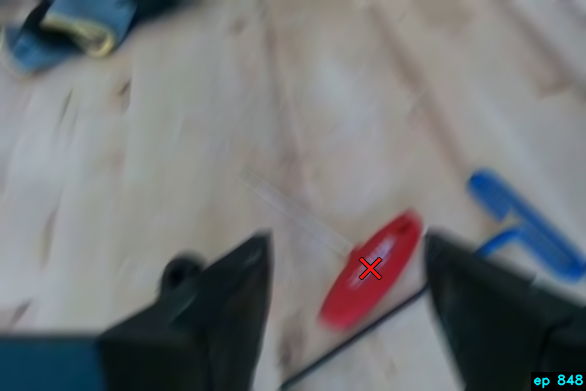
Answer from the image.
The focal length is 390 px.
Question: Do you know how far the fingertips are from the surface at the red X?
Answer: That's about 10.0 cm.

